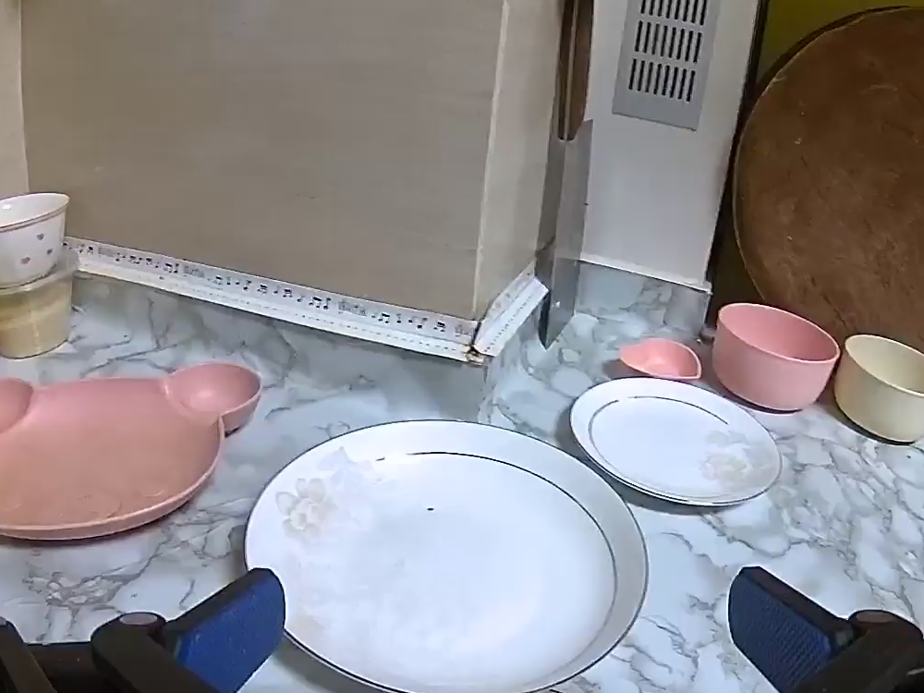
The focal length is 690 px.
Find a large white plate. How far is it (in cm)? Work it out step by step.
Location: (445, 554)
Endpoints: (249, 519), (641, 603)
Size in pixels = √((641 − 249)² + (603 − 519)²) = 401 px
Real size ≈ 20.3 cm
Distance = focal length × real size / size in pixels = 690 × 20.3 / 401 = 34.9 cm
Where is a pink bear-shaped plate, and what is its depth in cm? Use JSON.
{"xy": [85, 459], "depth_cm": 39.2}
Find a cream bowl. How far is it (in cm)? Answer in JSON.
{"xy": [893, 387], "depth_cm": 50.8}
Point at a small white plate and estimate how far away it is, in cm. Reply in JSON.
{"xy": [675, 440], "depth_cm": 50.2}
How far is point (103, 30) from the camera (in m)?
0.435
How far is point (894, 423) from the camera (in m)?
0.526
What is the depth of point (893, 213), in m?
0.547
